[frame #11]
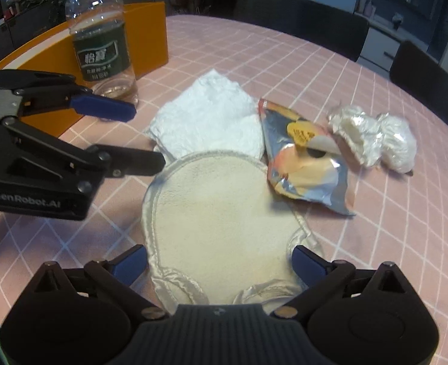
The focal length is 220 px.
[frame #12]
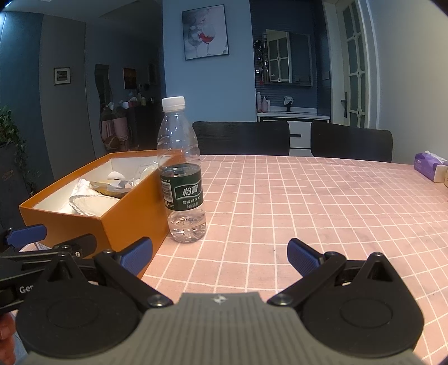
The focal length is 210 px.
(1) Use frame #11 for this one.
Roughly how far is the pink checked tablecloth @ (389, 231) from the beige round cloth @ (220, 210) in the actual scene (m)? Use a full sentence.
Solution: The real-world distance between the pink checked tablecloth @ (389, 231) and the beige round cloth @ (220, 210) is approximately 0.175 m.
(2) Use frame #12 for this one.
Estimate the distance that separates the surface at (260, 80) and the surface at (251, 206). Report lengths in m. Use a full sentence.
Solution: The vector from the surface at (260, 80) to the surface at (251, 206) has a length of 2.197 m.
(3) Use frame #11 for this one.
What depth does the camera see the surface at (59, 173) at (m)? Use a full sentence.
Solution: The surface at (59, 173) appears at a camera distance of 0.083 m.
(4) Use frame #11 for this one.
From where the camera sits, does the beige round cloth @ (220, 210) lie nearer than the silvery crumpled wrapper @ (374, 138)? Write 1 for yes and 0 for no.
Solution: 1
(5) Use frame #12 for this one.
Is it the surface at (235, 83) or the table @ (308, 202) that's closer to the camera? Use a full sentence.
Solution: The nearer to the camera, of the surface at (235, 83) and the table @ (308, 202), is the table @ (308, 202).
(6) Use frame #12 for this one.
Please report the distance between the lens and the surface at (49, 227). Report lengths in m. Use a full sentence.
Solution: The distance between the lens and the surface at (49, 227) is 0.185 m.
